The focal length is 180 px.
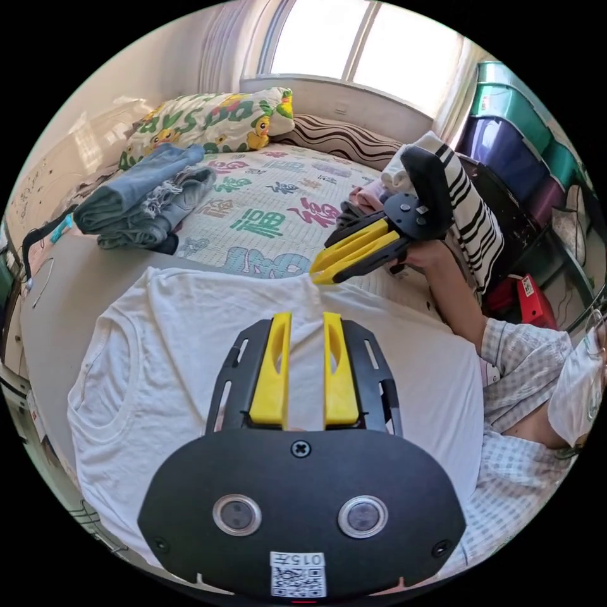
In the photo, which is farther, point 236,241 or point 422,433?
point 236,241

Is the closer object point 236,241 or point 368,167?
point 236,241

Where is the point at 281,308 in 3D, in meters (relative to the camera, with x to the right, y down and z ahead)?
(-0.033, -0.001, 0.242)

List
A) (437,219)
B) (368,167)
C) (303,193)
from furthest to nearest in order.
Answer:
(368,167), (303,193), (437,219)

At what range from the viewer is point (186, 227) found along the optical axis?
0.314 meters

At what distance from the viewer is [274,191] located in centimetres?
42.4

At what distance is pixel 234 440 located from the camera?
0.151 feet

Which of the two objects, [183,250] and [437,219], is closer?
[437,219]

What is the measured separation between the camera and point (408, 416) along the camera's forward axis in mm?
197

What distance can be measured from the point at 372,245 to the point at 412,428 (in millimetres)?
250

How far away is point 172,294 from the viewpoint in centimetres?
22.0

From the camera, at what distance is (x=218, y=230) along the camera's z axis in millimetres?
319

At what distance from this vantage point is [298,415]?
0.180 m

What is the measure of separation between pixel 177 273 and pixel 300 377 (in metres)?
0.243

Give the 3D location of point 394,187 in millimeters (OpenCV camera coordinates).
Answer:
(176, -238, 274)

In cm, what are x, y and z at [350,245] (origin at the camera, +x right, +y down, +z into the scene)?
(5.2, -7.3, 19.1)

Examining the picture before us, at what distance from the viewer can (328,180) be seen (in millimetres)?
534

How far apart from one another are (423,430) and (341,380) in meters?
0.245

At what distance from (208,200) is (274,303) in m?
0.363

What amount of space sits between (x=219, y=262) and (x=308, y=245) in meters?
0.168

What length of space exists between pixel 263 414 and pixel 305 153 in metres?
1.114

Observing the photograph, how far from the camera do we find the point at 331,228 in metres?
0.375

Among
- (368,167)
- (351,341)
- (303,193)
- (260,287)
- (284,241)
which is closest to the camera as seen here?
(351,341)
